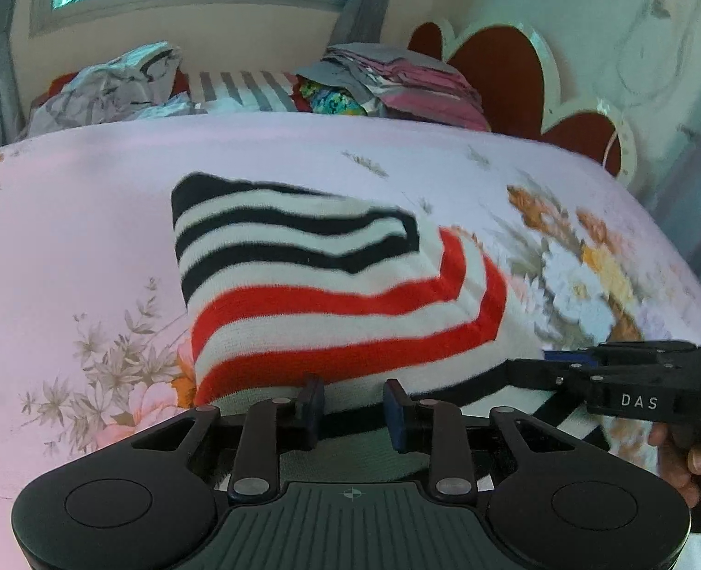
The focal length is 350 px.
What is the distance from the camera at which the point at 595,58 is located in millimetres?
815

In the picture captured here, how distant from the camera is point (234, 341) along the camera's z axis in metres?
0.146

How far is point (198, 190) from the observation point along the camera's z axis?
22.2 centimetres

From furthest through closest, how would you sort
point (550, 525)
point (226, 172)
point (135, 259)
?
point (226, 172) → point (135, 259) → point (550, 525)

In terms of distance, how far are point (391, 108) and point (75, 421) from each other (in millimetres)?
995

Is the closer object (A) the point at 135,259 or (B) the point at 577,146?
(A) the point at 135,259

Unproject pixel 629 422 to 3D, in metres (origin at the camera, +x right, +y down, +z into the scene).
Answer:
(0.278, 0.132, 0.239)

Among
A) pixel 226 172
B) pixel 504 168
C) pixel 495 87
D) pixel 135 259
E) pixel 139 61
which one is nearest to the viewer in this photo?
pixel 135 259

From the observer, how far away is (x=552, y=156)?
655 mm

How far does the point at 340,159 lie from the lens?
39.1 centimetres

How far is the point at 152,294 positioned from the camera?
0.214 m

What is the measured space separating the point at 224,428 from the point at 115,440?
119 millimetres

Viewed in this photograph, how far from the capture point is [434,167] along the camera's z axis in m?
0.443

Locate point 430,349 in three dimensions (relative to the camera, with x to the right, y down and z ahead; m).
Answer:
(0.043, 0.034, 0.179)

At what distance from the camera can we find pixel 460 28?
4.188ft

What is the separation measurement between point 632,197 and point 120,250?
111.5 cm

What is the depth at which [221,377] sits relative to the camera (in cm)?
13.9

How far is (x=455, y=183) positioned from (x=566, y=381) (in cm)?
32.5

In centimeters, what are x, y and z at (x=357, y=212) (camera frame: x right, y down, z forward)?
(0.5, -5.1, 23.9)

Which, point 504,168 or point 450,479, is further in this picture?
point 504,168

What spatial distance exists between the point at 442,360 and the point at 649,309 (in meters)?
0.462

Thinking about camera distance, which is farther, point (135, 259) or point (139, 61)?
point (139, 61)

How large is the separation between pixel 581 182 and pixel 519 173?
0.232 m
